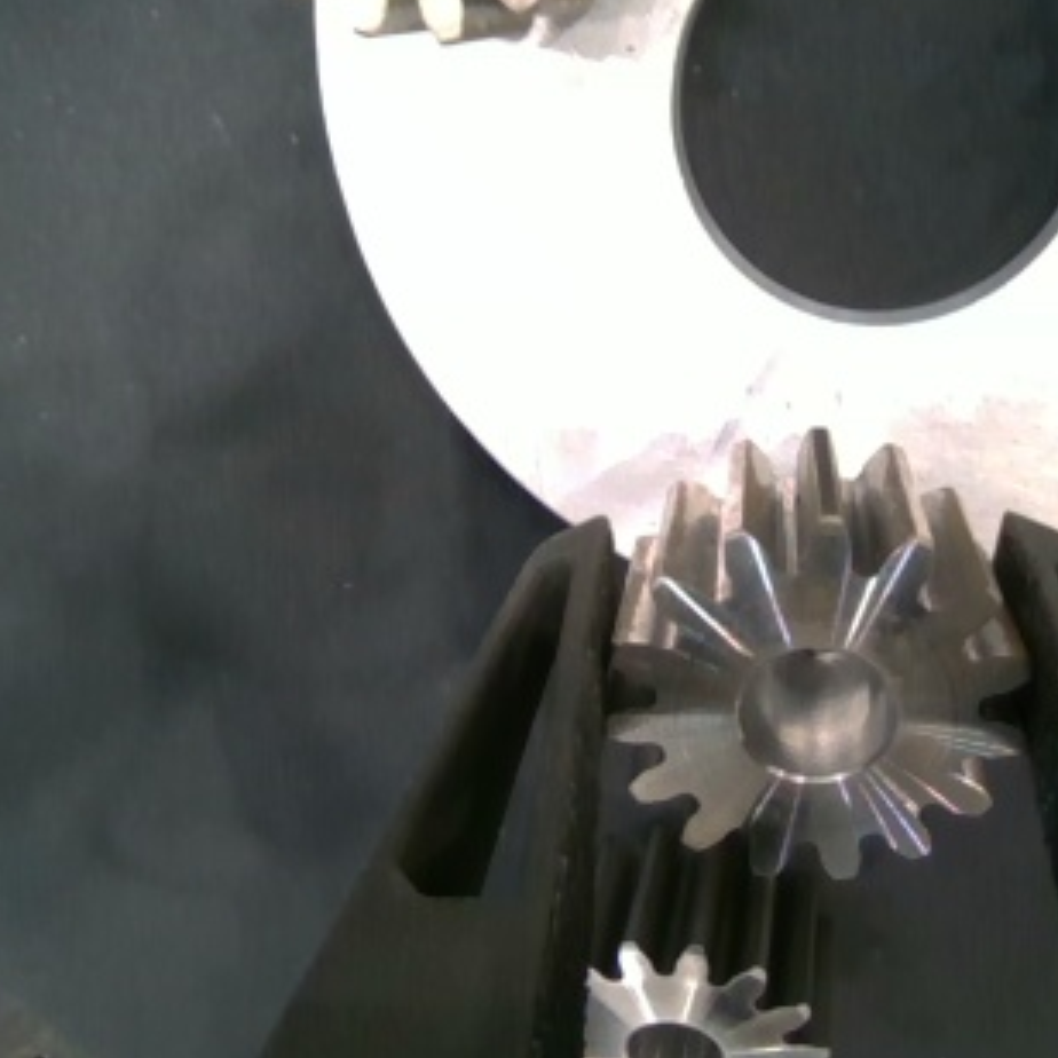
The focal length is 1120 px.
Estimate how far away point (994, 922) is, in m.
0.197
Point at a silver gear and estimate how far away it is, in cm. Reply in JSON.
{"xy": [815, 668], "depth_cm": 10.7}
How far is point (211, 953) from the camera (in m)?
0.228
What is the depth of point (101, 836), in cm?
21.6
